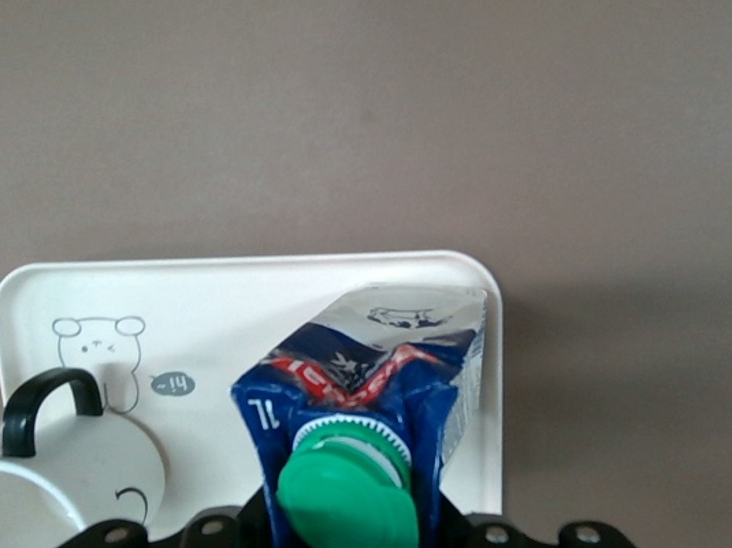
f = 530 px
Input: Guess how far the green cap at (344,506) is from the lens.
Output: Looks like 9.6 cm.
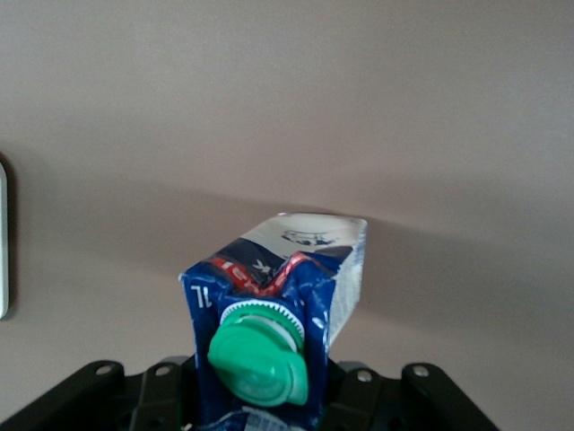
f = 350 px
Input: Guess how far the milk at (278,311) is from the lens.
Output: Looks like 10.0 cm.
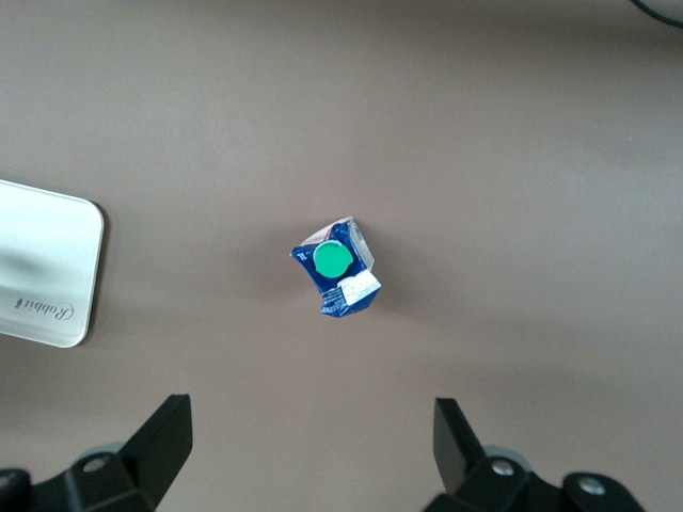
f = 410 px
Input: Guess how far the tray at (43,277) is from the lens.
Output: Looks like 60.0 cm.
